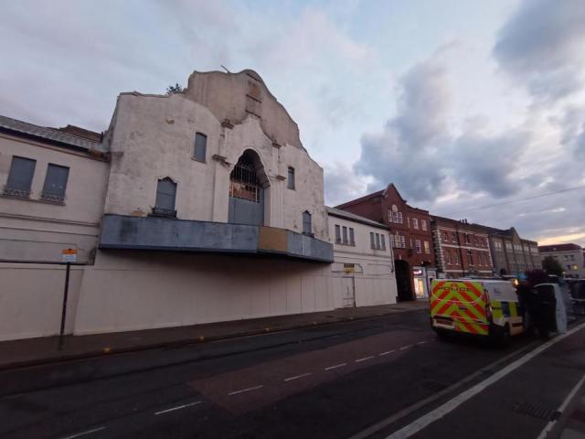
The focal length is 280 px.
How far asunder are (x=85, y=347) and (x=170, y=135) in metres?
11.2

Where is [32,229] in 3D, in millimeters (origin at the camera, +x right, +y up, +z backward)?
(-11214, -414, -11914)

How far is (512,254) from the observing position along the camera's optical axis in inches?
2183

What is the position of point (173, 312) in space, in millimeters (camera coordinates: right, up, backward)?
(-6196, -4819, -14352)

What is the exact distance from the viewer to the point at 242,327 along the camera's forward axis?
13648 mm

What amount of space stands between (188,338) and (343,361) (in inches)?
257

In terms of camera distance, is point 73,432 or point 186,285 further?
point 186,285

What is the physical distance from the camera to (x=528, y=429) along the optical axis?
421 cm

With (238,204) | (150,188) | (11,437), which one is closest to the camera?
(11,437)

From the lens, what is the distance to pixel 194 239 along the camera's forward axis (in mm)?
14000

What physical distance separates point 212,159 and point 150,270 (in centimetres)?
744

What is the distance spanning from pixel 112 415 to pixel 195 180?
13135 millimetres

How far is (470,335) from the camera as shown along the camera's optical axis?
9.45 m

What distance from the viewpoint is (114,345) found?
990 centimetres

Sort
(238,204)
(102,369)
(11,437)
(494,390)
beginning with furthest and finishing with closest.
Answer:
(238,204) > (102,369) > (494,390) > (11,437)

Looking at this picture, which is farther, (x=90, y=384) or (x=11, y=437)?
(x=90, y=384)

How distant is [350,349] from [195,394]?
212 inches

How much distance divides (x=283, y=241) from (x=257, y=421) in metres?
11.6

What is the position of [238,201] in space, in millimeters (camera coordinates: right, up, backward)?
(-3651, 1196, -18547)

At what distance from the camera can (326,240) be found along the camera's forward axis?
2273 centimetres

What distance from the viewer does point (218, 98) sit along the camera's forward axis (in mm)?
18453

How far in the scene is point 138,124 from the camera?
14906 millimetres

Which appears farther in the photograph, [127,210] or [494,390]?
[127,210]
